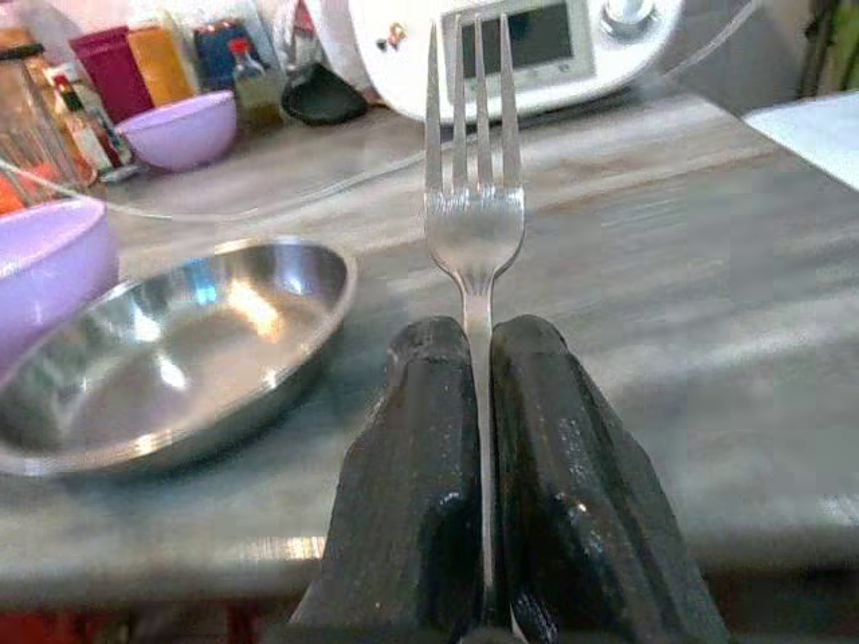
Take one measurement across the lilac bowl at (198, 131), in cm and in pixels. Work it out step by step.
Actual size: about 11.4 cm
Edges: (134, 150), (236, 120)
Size in pixels = sqrt((236 - 134)^2 + (150 - 120)^2) = 106 px
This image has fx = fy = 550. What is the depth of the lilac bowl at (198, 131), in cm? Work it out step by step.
Distance from the camera = focal length * actual size / size in pixels = 550 * 11.4 / 106 = 59.2 cm
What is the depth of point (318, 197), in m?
0.421
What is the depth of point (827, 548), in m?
0.123
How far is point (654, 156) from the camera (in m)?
0.340
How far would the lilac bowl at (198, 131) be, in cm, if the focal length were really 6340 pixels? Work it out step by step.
Distance from the camera = focal length * actual size / size in pixels = 6340 * 11.4 / 106 = 681.8 cm
